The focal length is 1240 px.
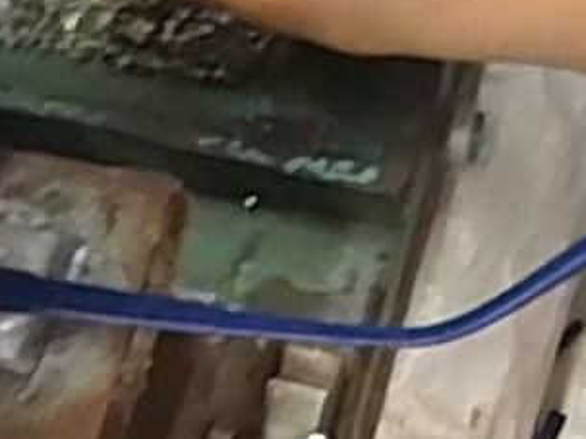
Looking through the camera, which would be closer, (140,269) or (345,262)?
(140,269)

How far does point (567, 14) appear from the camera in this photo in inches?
14.65

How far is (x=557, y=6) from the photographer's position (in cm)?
37.2

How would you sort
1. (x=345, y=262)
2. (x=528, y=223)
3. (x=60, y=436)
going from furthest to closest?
(x=528, y=223), (x=345, y=262), (x=60, y=436)

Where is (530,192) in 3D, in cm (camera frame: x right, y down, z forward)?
(10.1, -1.2, 52.0)

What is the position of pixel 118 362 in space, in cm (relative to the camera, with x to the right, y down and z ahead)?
(-3.7, 3.1, 27.0)

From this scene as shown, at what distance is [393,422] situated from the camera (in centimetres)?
46.9

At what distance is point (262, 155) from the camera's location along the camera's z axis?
42.8 centimetres

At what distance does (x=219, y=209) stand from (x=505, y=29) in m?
0.135

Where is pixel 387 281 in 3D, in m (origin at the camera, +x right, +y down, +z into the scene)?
(0.034, 0.022, 0.443)

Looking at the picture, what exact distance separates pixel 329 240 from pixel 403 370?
0.220 feet

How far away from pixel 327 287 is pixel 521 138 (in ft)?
0.430

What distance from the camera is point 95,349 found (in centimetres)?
27.1

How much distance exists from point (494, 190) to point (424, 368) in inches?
3.38

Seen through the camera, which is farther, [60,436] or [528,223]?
[528,223]

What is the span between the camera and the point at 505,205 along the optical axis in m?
0.514

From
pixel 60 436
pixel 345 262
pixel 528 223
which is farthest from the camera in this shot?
pixel 528 223

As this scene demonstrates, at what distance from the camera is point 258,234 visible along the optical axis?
44.8 centimetres

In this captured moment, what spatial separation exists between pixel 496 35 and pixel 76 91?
6.11 inches

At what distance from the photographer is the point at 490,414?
47.9 centimetres

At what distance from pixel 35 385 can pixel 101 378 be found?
0.047 feet

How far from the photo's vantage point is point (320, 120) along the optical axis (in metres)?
0.454
